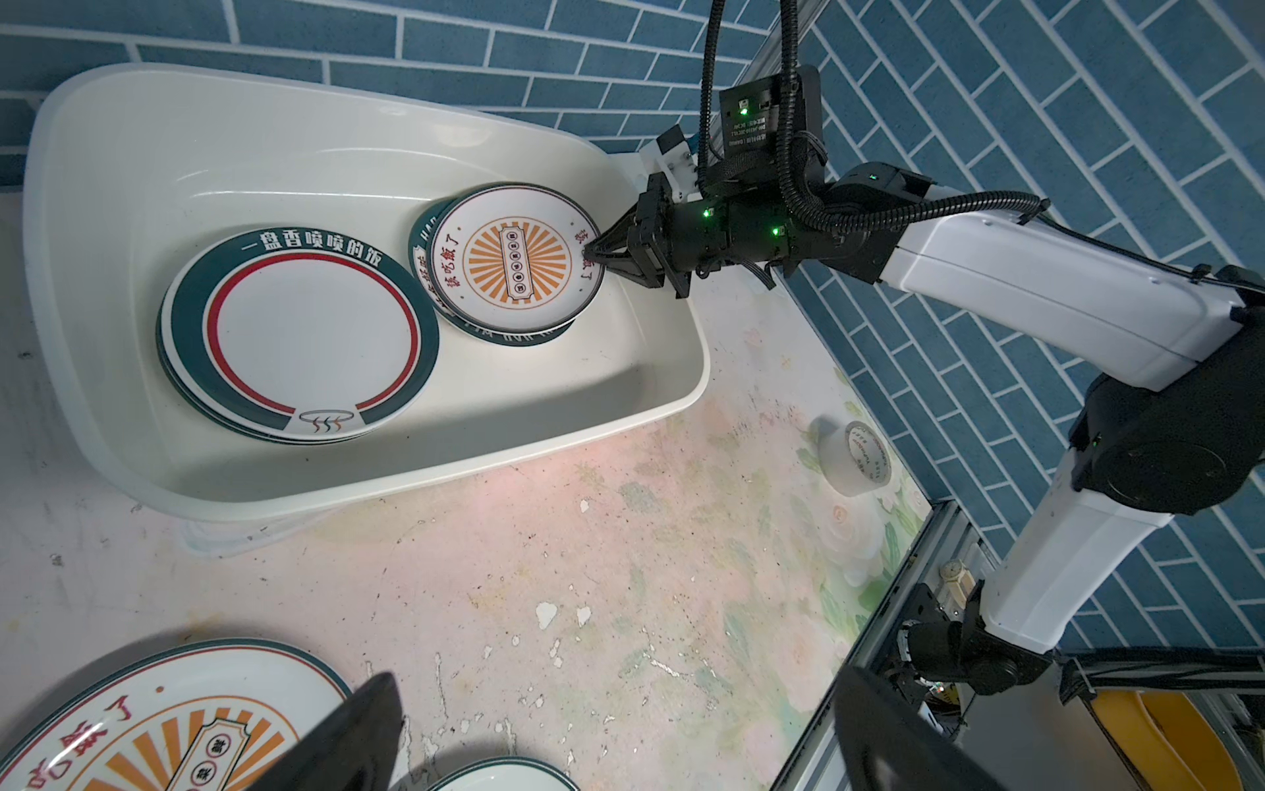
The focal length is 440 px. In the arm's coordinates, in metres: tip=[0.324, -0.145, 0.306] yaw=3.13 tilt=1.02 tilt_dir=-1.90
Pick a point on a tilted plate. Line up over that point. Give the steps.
Tilted plate: pixel (516, 264)
Spot straight below the gripper: (432, 683)
Gap right in the picture ≈ 0.018 m
Gap up in the picture ≈ 0.367 m
Picture right, in the arm's axes = (cos(yaw), sin(yaw)) = (cos(3.13), sin(3.13)) = (-1.000, 0.012)
Picture up, in the arm's axes = (-sin(yaw), cos(yaw)) = (-0.012, -1.000)
Move = gap right × picture right + gap up × picture up = 0.018 × (-1.000, 0.012) + 0.367 × (-0.012, -1.000) = (-0.022, -0.367) m
Goal = tip + move = (0.324, -0.145) + (-0.022, -0.367) = (0.302, -0.512) m
Length of the move = √((-0.022)² + (-0.367)²) = 0.368 m
Lined up already (within 0.02 m)? 0.368 ≥ 0.02, so no
